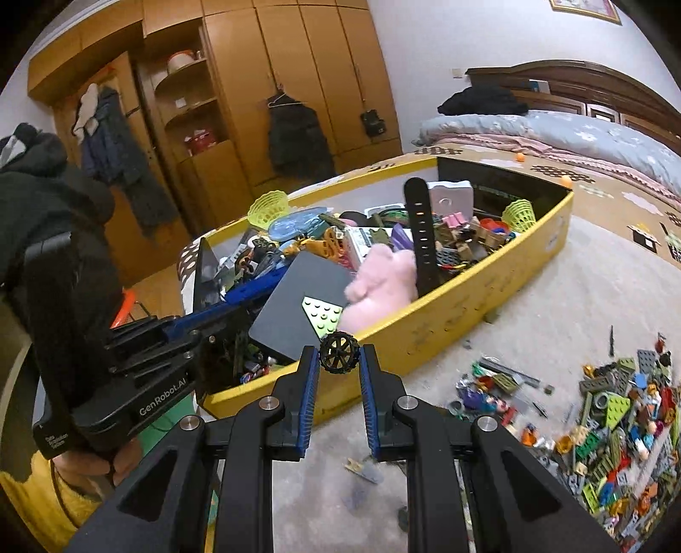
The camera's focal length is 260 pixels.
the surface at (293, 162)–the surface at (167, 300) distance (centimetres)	135.5
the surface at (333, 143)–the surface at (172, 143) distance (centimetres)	137.1
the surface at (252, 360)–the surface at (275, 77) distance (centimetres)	207.6
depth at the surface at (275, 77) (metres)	1.444
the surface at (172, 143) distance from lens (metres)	1.558
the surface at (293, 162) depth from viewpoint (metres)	1.782
